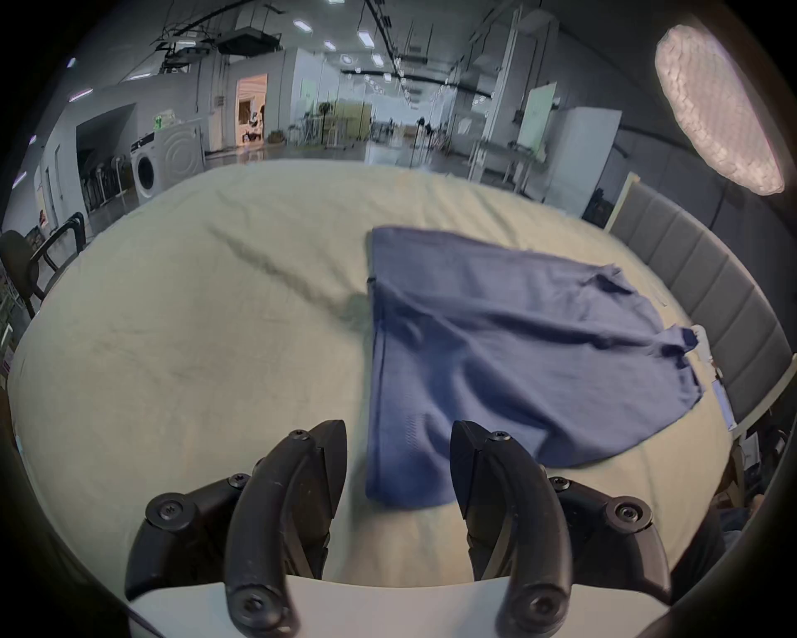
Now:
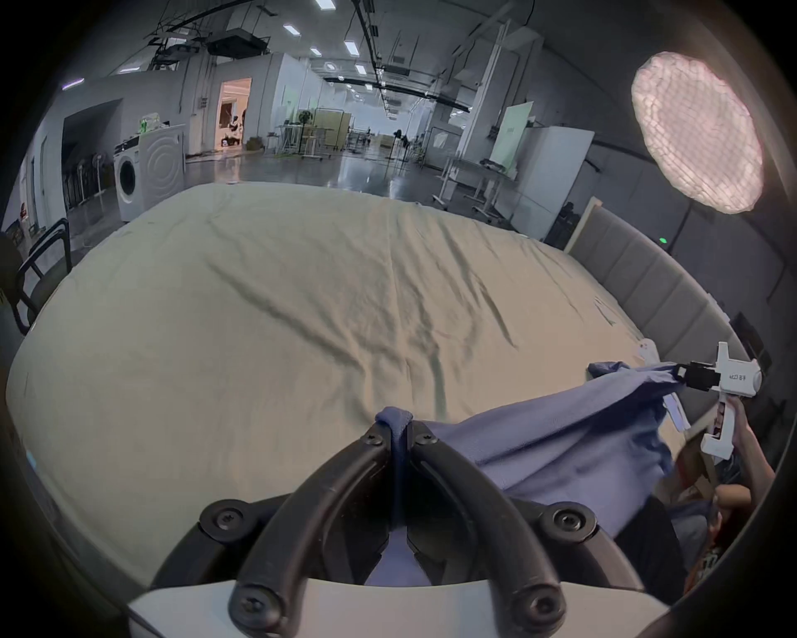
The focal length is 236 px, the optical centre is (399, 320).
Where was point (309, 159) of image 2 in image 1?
[332, 149]
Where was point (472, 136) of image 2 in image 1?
[497, 121]
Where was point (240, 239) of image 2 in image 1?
[248, 204]
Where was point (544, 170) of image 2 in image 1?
[574, 151]
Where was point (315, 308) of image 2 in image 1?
[326, 263]
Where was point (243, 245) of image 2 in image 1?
[250, 209]
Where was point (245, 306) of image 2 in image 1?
[239, 264]
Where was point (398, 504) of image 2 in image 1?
moved
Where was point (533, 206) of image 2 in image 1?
[564, 190]
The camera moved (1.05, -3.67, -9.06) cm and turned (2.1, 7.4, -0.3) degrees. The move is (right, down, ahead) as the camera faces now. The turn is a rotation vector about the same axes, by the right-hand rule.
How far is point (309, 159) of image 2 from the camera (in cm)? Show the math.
Match in image 1: (332, 149)
Lens distortion: too large to triangulate
Depth by eye ≈ 413.5 cm
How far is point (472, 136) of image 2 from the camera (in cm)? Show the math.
Match in image 1: (497, 121)
Lens distortion: too large to triangulate
Depth by eye ≈ 439.8 cm
